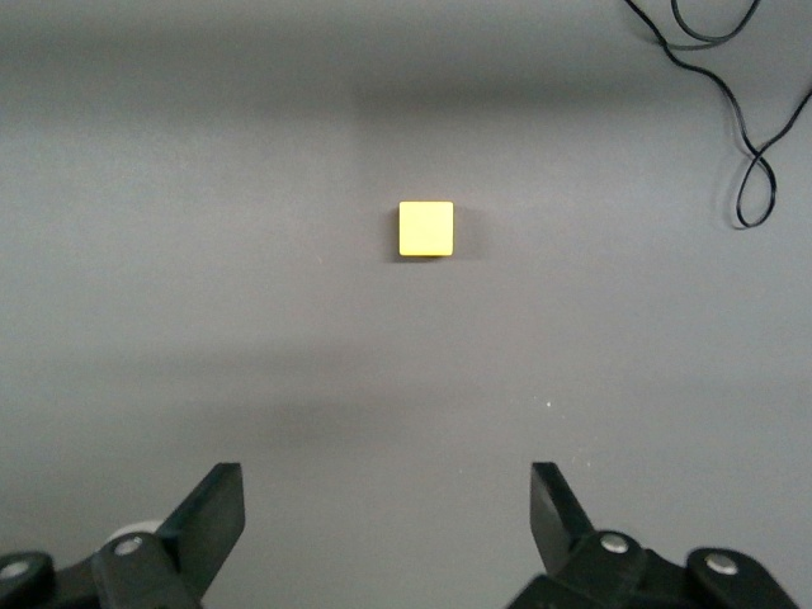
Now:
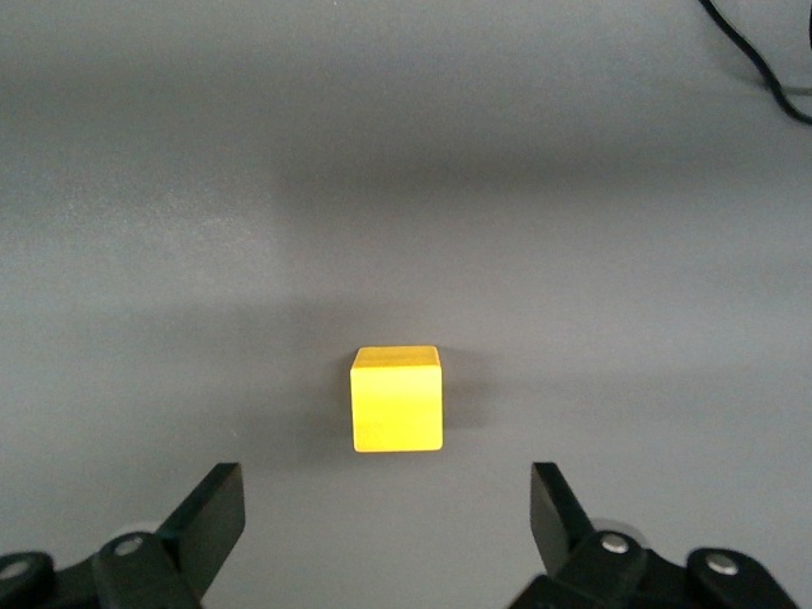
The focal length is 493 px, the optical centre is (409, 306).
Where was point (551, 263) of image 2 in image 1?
[523, 152]
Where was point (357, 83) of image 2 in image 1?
[406, 36]
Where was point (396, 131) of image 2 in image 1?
[429, 67]
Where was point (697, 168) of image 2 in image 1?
[616, 93]
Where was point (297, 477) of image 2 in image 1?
[359, 290]
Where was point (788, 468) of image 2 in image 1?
[676, 294]
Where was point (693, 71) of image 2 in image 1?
[613, 33]
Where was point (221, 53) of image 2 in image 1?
[324, 17]
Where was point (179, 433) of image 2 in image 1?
[285, 258]
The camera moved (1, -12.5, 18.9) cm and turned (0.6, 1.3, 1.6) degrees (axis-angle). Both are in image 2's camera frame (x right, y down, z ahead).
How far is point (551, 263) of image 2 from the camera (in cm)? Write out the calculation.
Same point in image 1: (523, 152)
Lens distortion: small
Corrected for the turn = (523, 152) rotated by (-0.6, -1.3, -1.6) degrees = (507, 155)
Parallax in y = 155 - 263 = -108 px
Pixels from centre = 155 - 306 = -151 px
Depth = (focal length * move down - pixels from centre * move ahead) / parallax = (493 * (-12.5) - (-151) * 18.9) / (-108) = (-6162.5 - (-2853.9)) / (-108) = -3308.6 / (-108) = 30.6 cm
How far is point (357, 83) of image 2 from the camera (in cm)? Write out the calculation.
Same point in image 1: (406, 36)
Lens distortion: small
Corrected for the turn = (406, 36) rotated by (-0.6, -1.3, -1.6) degrees = (387, 43)
Parallax in y = 43 - 83 = -40 px
Pixels from centre = 43 - 306 = -263 px
Depth = (focal length * move down - pixels from centre * move ahead) / parallax = (493 * (-12.5) - (-263) * 18.9) / (-40) = (-6162.5 - (-4970.7)) / (-40) = -1191.8 / (-40) = 29.8 cm
